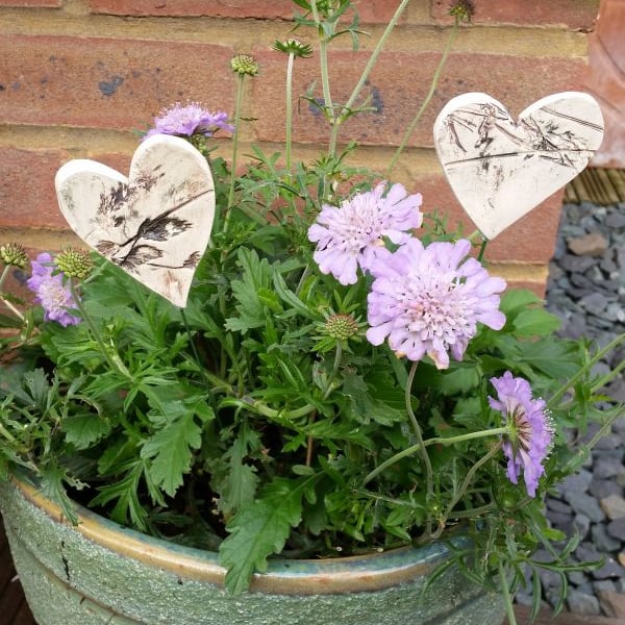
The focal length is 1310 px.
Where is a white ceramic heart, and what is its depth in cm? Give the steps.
Location: (145, 211)
Edge pixels: (66, 164), (203, 251)
Size in pixels = √((203 - 66)² + (251 - 164)²) = 162 px
Physical size ≈ 7.3 cm
Depth = focal length × physical size / size in pixels = 1310 × 7.3 / 162 = 59.0 cm
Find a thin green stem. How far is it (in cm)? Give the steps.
Location: (419, 442)
Edge pixels: (413, 363), (429, 531)
Size in pixels = √((429 - 413)² + (531 - 363)²) = 169 px
Physical size ≈ 8.1 cm
Depth = focal length × physical size / size in pixels = 1310 × 8.1 / 169 = 62.8 cm
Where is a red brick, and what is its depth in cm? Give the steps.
Location: (403, 90)
Edge pixels: (253, 105), (581, 74)
Size in pixels = √((581 - 253)² + (105 - 74)²) = 329 px
Physical size ≈ 20.5 cm
Depth = focal length × physical size / size in pixels = 1310 × 20.5 / 329 = 81.6 cm
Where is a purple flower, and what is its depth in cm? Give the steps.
Location: (431, 300)
Edge pixels: (368, 307), (504, 288)
Size in pixels = √((504 - 368)² + (307 - 288)²) = 137 px
Physical size ≈ 5.9 cm
Depth = focal length × physical size / size in pixels = 1310 × 5.9 / 137 = 56.4 cm
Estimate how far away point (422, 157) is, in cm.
83.9
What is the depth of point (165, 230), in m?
0.589
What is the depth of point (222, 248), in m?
0.682
